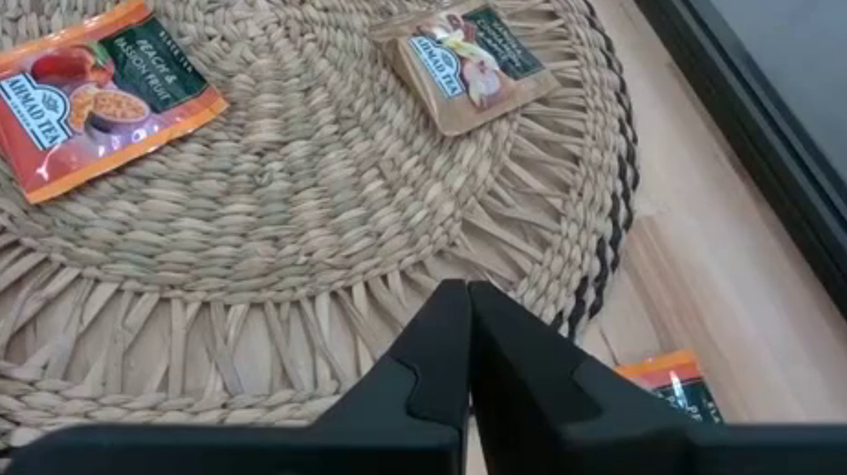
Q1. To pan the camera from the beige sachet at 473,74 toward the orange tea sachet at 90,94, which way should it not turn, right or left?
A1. Right

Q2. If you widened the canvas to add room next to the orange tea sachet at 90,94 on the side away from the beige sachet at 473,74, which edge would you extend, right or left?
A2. Left

